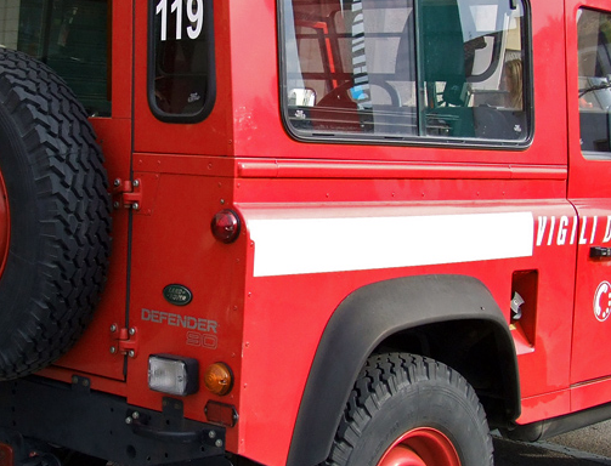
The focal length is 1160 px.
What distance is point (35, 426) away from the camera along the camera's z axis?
359cm

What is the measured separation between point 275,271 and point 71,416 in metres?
0.84

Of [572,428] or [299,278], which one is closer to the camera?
[299,278]

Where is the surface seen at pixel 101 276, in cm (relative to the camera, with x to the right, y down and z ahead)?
(-58, 12, 329)

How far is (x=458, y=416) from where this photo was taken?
374 cm

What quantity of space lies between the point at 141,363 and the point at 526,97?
1.78 metres

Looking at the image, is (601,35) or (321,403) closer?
(321,403)

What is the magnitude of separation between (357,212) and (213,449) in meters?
0.83

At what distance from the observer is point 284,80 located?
10.8 ft

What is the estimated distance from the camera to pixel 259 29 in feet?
10.6

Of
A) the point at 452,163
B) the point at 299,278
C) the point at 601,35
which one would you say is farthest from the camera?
the point at 601,35

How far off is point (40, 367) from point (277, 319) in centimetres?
72

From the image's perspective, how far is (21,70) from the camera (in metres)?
3.26

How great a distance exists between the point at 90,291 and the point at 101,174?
1.10 ft

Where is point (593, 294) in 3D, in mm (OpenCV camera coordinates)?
(1092, 233, 4399)

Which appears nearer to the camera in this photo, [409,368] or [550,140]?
[409,368]

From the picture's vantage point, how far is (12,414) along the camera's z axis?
11.9 feet

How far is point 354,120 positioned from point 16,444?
1.48 meters

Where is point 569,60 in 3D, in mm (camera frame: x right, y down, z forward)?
(994, -653, 4379)

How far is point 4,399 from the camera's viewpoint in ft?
12.0

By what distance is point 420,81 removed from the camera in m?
3.78

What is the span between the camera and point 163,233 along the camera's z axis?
10.7 ft

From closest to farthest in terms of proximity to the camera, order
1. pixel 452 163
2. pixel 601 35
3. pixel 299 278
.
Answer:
pixel 299 278 < pixel 452 163 < pixel 601 35
